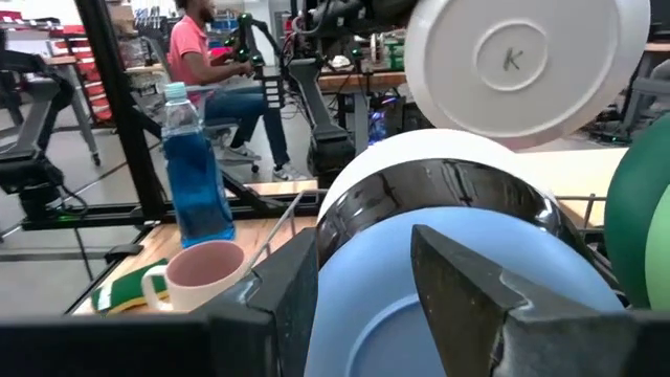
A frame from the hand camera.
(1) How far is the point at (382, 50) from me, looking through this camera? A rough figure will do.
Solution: Approximately 2.5 metres
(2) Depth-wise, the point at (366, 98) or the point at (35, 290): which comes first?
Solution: The point at (35, 290)
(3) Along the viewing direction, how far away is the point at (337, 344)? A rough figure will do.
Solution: Approximately 0.2 metres
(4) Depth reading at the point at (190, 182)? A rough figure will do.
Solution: Approximately 0.6 metres
